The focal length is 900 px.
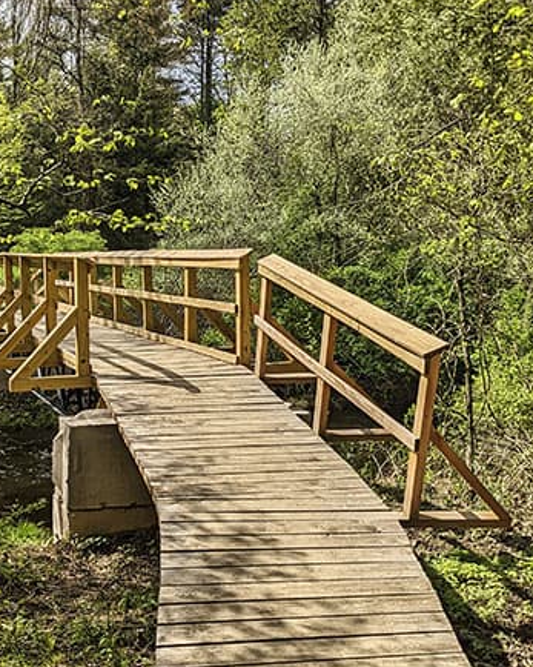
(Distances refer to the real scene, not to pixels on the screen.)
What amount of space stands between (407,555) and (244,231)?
1268cm

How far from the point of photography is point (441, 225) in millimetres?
10692

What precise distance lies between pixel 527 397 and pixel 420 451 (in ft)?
12.1

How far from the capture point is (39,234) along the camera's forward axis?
18.5 m

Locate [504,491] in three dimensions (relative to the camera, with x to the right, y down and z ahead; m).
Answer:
(1.93, 1.28, 7.25)

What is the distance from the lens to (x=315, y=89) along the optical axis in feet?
54.6

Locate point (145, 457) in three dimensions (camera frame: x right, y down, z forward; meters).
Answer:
(-0.81, 0.82, 5.91)

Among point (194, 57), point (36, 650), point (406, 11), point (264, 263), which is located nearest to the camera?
point (36, 650)

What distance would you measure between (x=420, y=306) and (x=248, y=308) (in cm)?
655

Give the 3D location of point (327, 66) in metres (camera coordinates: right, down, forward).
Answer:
(1.13, -4.88, 17.01)

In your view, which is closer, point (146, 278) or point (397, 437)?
point (397, 437)

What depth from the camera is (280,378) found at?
7919 mm

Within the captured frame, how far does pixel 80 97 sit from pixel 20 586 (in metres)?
18.5

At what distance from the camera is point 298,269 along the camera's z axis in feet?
23.4

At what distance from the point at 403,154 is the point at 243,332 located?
2.17 meters

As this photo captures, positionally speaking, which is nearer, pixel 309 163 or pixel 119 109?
pixel 309 163

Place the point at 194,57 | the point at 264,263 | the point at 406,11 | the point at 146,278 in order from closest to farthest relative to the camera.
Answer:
the point at 264,263
the point at 146,278
the point at 406,11
the point at 194,57

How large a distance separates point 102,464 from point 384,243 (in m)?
9.83

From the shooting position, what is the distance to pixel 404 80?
1669 cm

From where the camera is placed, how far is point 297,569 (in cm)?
441

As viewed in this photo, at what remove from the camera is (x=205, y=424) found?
21.8 feet

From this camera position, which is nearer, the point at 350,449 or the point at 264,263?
the point at 264,263

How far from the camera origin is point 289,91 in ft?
56.4
